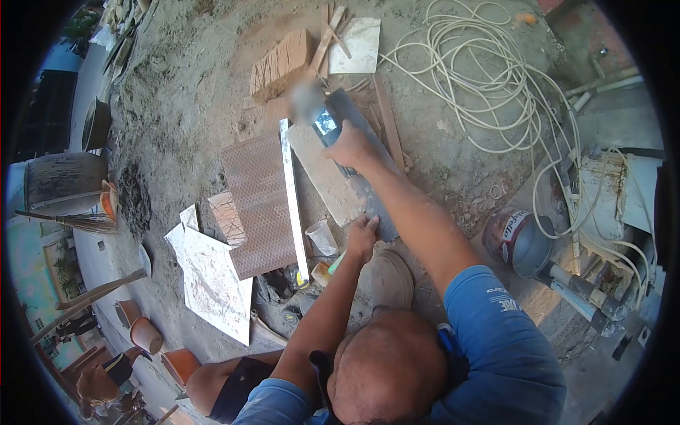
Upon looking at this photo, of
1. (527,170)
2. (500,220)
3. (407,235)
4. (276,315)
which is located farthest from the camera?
(276,315)

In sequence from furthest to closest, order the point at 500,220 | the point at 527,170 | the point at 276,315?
1. the point at 276,315
2. the point at 527,170
3. the point at 500,220

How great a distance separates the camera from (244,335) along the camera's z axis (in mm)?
702

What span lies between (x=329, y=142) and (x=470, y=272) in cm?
37.0

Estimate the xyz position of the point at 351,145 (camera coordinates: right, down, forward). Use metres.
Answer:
(0.023, -0.139, 0.410)

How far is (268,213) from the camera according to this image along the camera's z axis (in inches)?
24.07

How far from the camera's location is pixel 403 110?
1.788 ft

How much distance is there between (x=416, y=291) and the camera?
22.19 inches

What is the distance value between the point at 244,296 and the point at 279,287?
176 millimetres

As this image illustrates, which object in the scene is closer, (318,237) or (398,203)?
(398,203)

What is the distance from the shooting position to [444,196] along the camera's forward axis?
533mm

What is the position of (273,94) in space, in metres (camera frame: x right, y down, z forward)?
(-0.218, -0.403, 0.611)

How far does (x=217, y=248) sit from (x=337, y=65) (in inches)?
29.60

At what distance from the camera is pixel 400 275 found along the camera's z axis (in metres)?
0.54

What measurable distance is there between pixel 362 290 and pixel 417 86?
0.63m

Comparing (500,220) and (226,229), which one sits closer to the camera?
(500,220)

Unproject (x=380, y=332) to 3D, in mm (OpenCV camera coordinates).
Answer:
(42, 120, 200)

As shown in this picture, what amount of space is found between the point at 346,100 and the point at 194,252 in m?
0.80

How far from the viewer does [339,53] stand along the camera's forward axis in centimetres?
55.5

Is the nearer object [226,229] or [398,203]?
[398,203]

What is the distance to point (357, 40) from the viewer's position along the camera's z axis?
1.786 feet

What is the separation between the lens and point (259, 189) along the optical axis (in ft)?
1.99

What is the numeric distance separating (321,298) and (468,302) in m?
0.26
